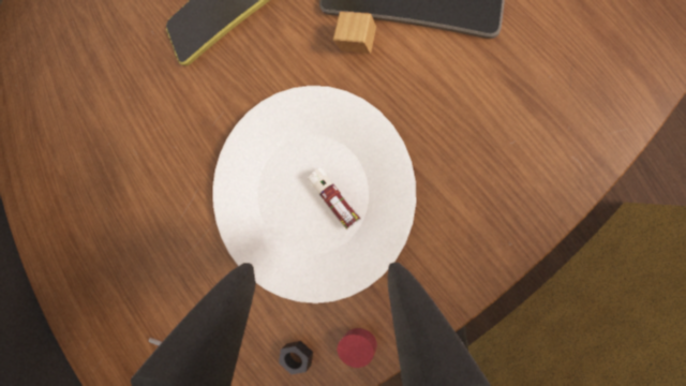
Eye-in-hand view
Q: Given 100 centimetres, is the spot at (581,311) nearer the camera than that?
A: Yes
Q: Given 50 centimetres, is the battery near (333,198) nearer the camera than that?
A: Yes
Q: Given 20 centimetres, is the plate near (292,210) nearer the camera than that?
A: No
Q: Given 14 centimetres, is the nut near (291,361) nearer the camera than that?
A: No
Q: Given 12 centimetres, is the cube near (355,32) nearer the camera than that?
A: No
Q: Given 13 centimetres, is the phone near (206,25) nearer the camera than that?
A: No
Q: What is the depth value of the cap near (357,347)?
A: 26.2 centimetres
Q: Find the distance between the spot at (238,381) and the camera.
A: 31.1 centimetres
